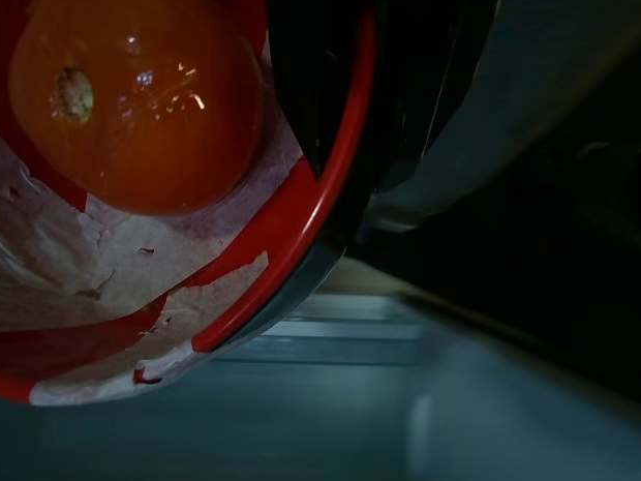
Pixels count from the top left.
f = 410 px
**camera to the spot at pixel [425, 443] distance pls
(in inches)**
13.0 in

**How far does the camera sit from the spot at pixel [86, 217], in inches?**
5.5 in

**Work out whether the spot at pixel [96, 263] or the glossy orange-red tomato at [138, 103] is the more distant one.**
the spot at pixel [96, 263]

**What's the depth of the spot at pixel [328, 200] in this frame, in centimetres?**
6.1 cm

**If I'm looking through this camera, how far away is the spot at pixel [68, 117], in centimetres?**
10.0 cm

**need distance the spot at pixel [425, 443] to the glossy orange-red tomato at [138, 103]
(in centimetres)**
33.3 cm

